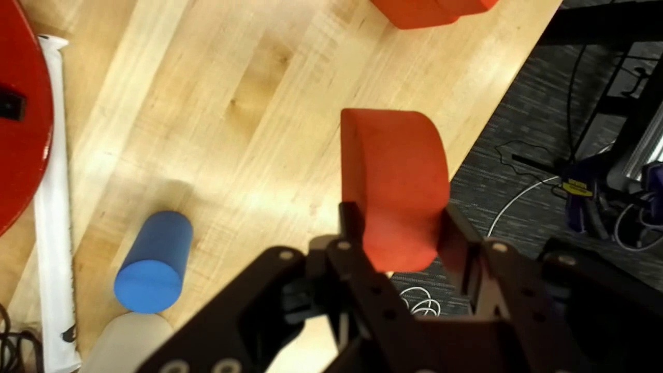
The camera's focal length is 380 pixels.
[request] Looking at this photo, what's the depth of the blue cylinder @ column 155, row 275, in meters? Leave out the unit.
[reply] 0.238
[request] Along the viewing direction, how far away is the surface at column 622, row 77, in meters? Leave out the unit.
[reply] 1.656
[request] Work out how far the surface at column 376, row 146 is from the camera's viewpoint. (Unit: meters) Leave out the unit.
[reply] 0.164
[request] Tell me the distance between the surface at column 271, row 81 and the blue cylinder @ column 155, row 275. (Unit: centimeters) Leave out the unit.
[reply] 16.1
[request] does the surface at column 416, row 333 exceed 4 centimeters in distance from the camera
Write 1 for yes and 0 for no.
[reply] 1
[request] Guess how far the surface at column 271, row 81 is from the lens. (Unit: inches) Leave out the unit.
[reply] 11.5
